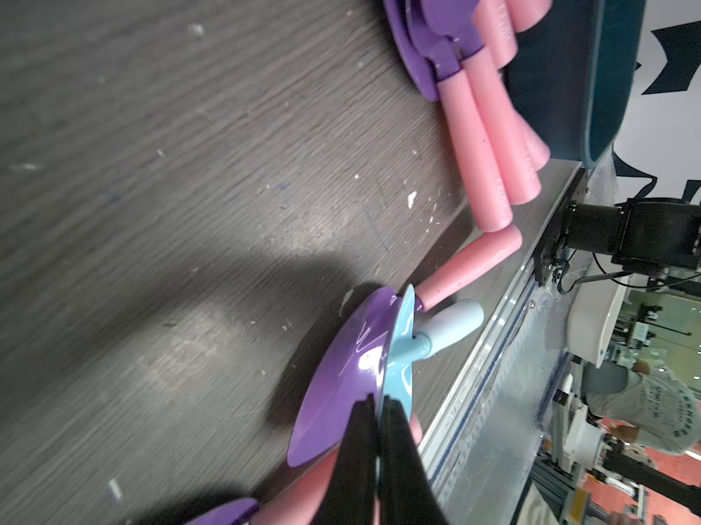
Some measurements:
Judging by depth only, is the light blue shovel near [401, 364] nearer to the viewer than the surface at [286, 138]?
no
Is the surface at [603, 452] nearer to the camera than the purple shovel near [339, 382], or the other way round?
The purple shovel near [339, 382], I think.
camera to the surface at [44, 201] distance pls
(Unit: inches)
Roughly 3.4 in.
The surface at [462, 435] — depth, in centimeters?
About 32.4 cm.
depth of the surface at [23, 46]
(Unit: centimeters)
The surface at [23, 46] sits about 7.7 cm away.
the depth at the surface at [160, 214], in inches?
Depth: 4.0 in.
